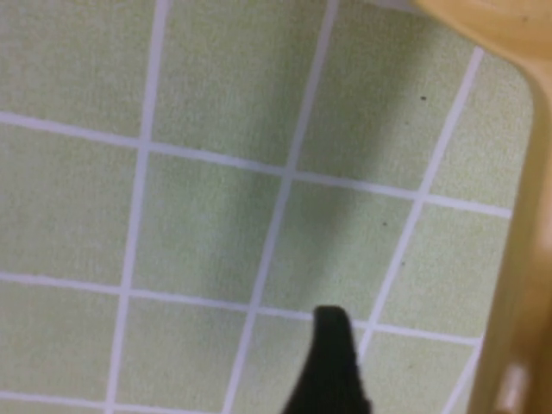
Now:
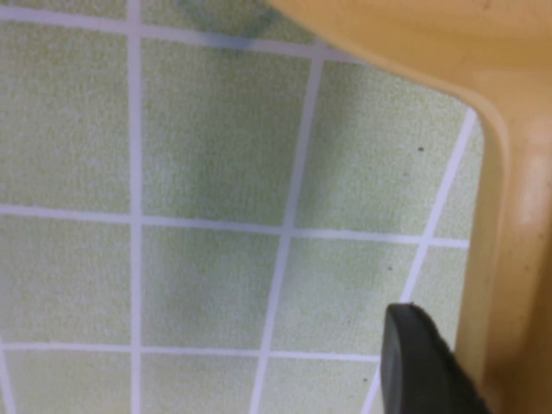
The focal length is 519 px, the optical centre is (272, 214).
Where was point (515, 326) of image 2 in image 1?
moved
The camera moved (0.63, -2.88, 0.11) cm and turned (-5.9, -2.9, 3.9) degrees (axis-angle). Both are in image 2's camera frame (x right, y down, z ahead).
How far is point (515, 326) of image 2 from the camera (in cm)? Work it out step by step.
In image 1: it moved, so can't triangulate
Depth ≈ 8.5 cm
